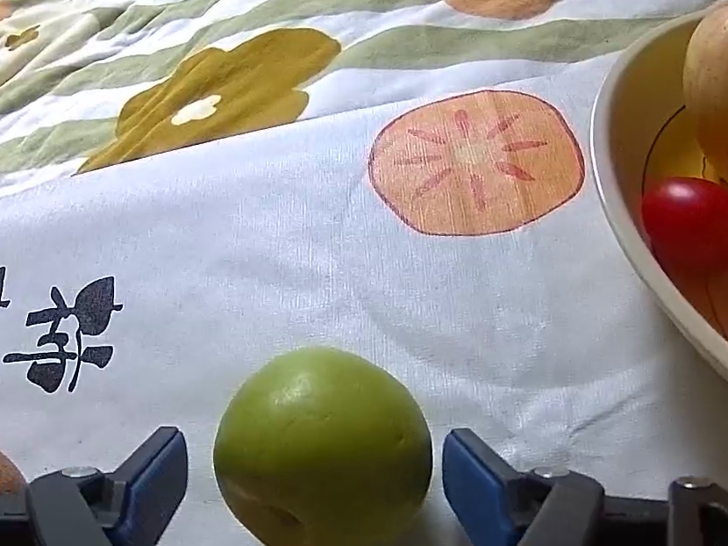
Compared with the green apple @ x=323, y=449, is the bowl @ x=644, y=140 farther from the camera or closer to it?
Farther
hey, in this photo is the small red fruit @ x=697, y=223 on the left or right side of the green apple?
Right
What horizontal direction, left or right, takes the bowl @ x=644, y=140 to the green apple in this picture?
Left
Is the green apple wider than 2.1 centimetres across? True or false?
True
